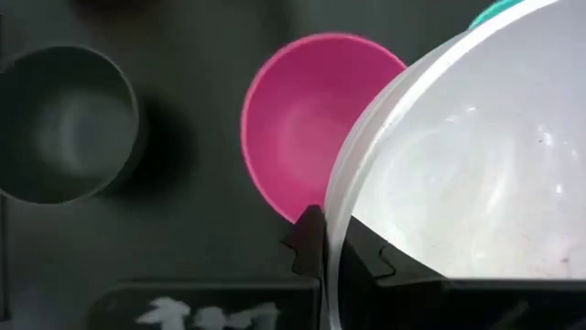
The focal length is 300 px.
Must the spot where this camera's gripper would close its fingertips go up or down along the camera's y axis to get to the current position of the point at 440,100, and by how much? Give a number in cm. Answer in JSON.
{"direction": "up", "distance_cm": 4.3}

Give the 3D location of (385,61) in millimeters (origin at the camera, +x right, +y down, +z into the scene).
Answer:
(74, -85, 238)

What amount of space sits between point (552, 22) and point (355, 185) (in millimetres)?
87

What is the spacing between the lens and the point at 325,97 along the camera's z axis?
0.906ft

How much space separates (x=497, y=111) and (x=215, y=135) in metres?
0.28

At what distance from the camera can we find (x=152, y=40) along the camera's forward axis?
1.136 feet

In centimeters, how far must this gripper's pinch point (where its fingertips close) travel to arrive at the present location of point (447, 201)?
6.1

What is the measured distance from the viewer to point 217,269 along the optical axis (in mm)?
321

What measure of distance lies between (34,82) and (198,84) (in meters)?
0.16

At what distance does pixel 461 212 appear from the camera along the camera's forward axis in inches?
5.22

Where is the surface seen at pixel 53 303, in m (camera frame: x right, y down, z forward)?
(-0.268, 0.152, 0.322)

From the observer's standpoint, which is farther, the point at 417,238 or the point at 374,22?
the point at 374,22

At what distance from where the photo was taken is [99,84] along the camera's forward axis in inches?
12.06

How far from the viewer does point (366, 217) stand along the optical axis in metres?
0.12

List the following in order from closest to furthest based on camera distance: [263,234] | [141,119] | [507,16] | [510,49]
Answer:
[507,16] < [510,49] < [141,119] < [263,234]

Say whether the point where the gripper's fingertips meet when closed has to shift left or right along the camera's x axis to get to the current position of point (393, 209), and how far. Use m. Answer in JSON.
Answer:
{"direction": "right", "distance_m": 0.031}

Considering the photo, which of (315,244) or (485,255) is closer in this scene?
(315,244)

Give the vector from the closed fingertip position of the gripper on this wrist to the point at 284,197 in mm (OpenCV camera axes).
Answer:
(-19, 7, 128)

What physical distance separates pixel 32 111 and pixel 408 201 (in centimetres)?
36.7

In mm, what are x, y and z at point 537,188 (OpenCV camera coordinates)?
(107, 10, 128)

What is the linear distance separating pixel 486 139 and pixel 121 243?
356 mm

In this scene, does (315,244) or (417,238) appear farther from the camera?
(417,238)

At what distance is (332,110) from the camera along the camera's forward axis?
0.919 feet

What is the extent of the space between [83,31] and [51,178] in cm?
18.5

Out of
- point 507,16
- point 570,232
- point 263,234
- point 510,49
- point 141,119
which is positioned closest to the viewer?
point 507,16

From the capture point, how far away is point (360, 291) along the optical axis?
65 millimetres

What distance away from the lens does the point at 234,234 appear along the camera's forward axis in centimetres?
32.4
